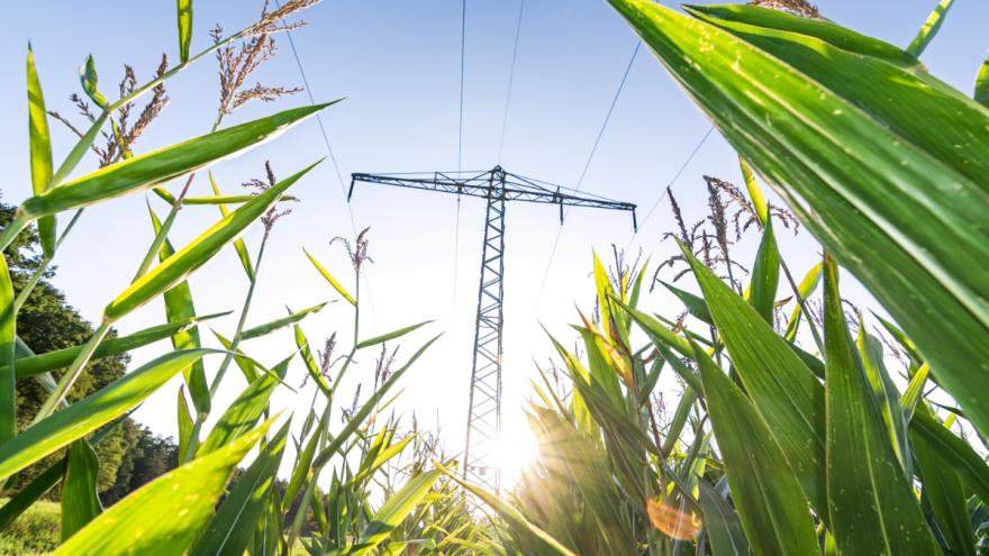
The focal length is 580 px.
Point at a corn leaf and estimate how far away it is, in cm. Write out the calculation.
Pixel: (163, 163)
Opposite edges: (24, 212), (327, 105)
Size in the image = sqrt((327 - 24)**2 + (212 - 105)**2) = 321 px
Physical size ~ 48.3 cm
Distance = focal length * physical size / size in the image = 580 * 48.3 / 321 = 87.3 cm
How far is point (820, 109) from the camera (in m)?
0.413
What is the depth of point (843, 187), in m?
0.414
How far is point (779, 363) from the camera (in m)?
0.710
